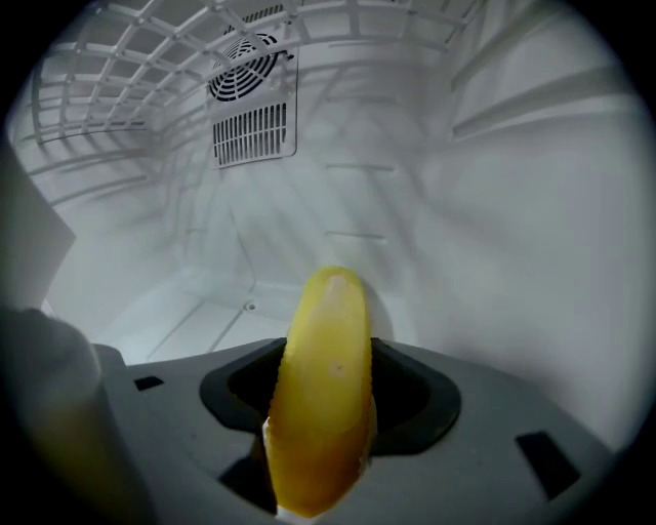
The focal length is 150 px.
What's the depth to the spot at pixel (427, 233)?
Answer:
The camera is 10.9 centimetres from the spot at pixel (427, 233).
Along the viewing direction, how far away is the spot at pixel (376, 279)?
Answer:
Maybe 15.2 centimetres.
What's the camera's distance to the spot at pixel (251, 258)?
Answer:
That's 17.1 centimetres.
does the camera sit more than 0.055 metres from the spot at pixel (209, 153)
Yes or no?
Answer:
yes
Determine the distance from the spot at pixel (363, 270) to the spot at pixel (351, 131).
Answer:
Close to 12.3 centimetres.
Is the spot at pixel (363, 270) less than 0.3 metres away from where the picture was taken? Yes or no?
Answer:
yes
